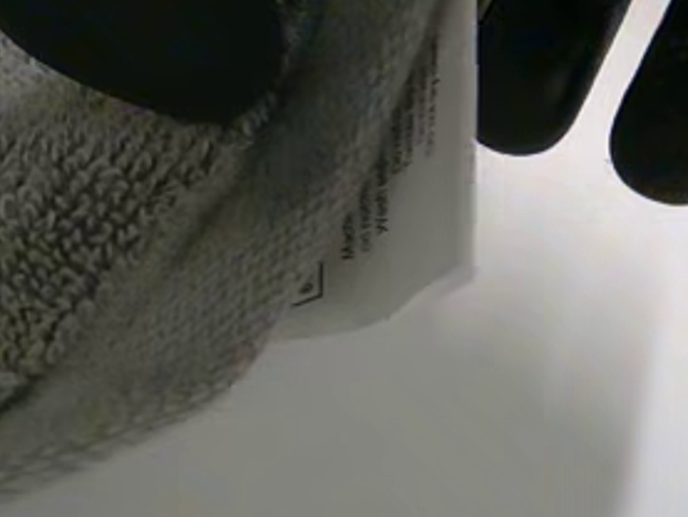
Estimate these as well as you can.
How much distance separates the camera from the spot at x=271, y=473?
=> It's about 17.2cm away.
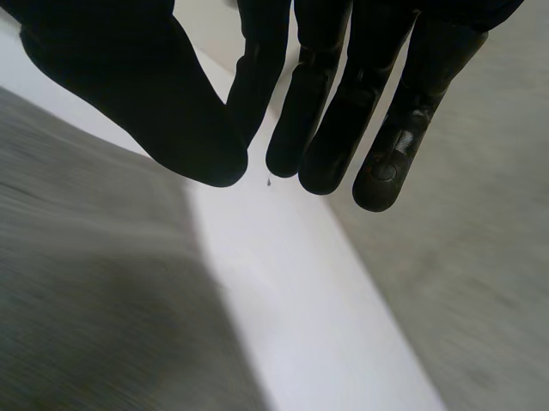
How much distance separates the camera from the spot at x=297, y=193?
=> It's about 62.1cm away.
